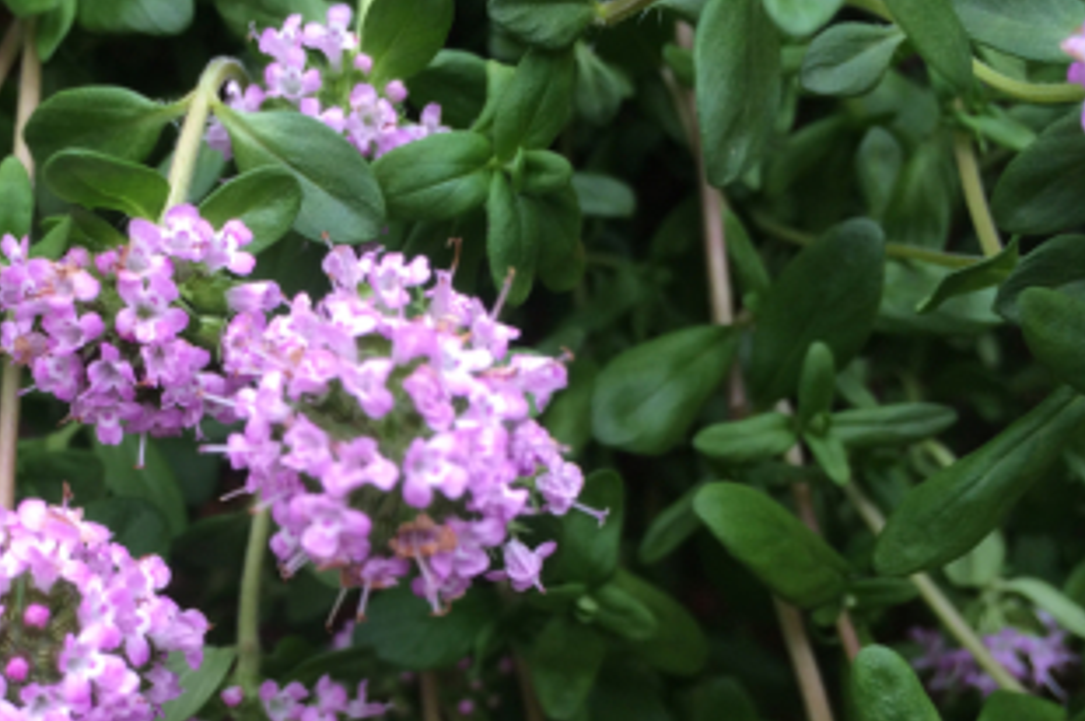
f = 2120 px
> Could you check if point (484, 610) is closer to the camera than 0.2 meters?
Yep
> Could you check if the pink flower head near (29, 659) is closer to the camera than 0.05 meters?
Nope
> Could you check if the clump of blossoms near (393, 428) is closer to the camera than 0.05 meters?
Nope
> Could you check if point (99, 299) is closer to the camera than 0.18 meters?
Yep
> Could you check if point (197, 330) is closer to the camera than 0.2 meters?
Yep
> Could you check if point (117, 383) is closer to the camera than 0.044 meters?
Nope
